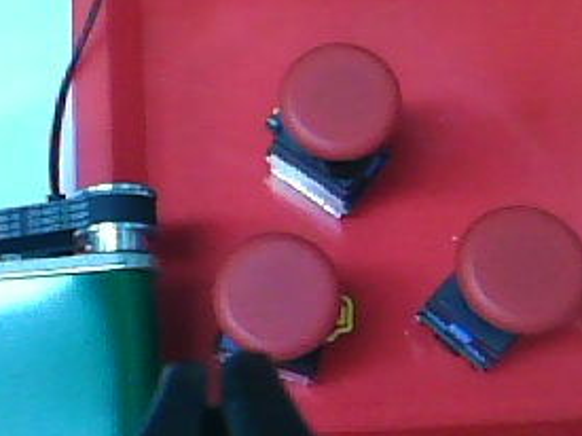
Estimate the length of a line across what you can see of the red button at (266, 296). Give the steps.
Physical span ~ 3.6 cm
Edge pixels: (214, 296), (339, 296)
Span in the image = 339 - 214 = 125 px
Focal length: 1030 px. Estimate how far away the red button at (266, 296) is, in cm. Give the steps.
Depth = focal length * physical span / span in the image = 1030 * 3.6 / 125 = 29.7 cm
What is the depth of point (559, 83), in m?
0.40
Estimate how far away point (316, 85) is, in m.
0.32
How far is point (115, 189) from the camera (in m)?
0.32
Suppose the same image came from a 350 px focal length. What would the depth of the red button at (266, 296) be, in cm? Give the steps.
Depth = focal length * physical span / span in the image = 350 * 3.6 / 125 = 10.1 cm
